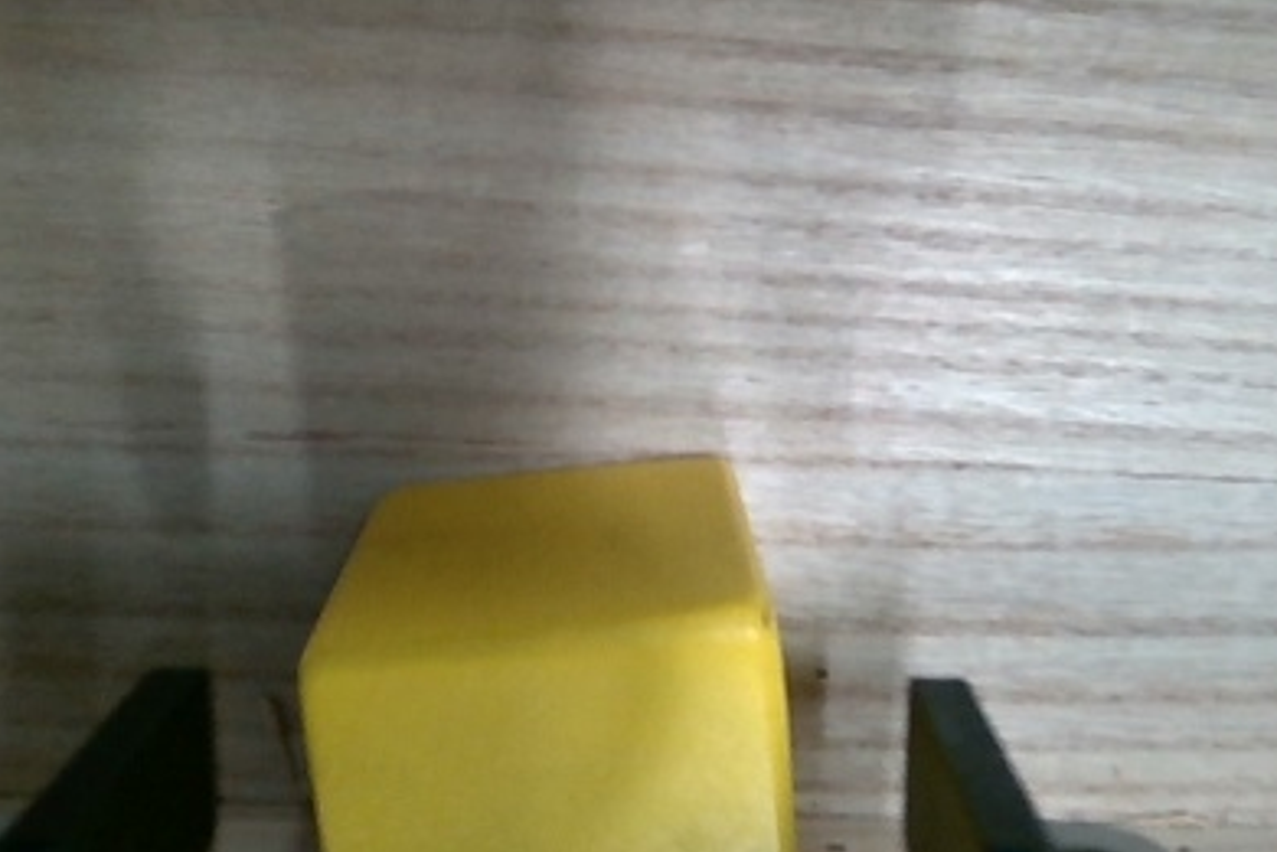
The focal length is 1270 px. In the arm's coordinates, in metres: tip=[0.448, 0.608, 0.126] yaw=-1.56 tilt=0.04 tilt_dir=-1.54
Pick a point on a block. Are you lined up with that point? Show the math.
Block: at (560, 745)
Going straight down, the gripper lands at: (571, 716)
Error right in the picture ~ -0.001 m
Error up in the picture ~ 0.014 m, after correcting for the viewing angle (in raw pixels, the point is below the landing spot)
Picture right, in the arm's axes = (cos(yaw), sin(yaw)) = (cos(-1.56), sin(-1.56)) = (0.011, -1.000)
Picture up, in the arm's axes = (-sin(yaw), cos(yaw)) = (1.000, 0.011)
Move = error right * picture right + error up * picture up = -0.001 * (0.011, -1.000) + 0.014 * (1.000, 0.011) = (0.014, 0.001) m
New position = tip + move = (0.448, 0.608) + (0.014, 0.001) = (0.462, 0.609) m
Length of the move = sqrt(0.014**2 + 0.001**2) = 0.014 m
Lined up (within 0.02 m)? 0.014 < 0.02, so yes
